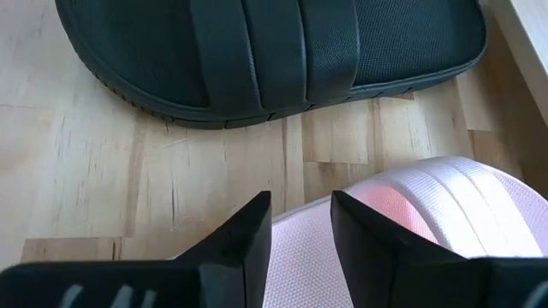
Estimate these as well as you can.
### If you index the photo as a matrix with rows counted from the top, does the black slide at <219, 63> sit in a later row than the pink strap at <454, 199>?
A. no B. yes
A

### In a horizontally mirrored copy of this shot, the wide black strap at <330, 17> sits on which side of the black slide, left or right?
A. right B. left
B

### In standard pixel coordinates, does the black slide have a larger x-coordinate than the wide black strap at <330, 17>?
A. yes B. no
B

